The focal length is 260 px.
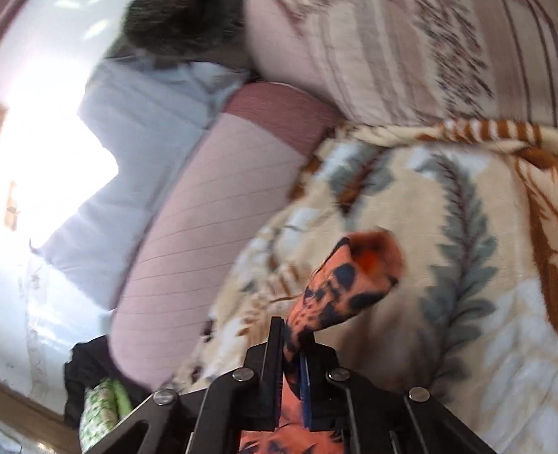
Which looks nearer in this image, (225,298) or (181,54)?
(225,298)

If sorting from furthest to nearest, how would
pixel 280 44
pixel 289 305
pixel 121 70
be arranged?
pixel 121 70
pixel 280 44
pixel 289 305

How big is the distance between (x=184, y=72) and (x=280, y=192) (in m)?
0.371

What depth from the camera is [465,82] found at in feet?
0.490

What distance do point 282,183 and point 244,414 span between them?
34.9 cm

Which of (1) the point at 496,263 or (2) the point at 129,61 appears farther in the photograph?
(2) the point at 129,61

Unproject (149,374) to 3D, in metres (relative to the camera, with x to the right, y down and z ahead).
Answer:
(-0.293, 0.317, 0.452)

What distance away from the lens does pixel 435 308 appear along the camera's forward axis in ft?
0.506

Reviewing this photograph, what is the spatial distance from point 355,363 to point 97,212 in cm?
57.7

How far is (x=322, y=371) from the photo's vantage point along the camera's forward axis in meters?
0.076

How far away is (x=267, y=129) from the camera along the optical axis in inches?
15.17

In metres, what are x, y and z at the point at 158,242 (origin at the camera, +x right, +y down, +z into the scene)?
(-0.224, 0.025, 0.442)

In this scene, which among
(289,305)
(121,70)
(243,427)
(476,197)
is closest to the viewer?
(243,427)

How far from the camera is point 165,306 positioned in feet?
1.406

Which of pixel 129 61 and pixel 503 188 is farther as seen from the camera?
pixel 129 61

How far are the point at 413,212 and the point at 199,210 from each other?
0.320 metres

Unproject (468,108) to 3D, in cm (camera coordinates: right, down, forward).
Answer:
(16.2, -11.0, 16.4)

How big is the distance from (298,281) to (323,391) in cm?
23.0

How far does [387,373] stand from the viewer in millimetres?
156

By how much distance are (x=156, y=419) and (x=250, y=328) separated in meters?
0.299

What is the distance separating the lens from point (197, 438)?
0.043m

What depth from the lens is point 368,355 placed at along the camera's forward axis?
17.7 cm

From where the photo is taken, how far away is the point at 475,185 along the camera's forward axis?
0.168 m
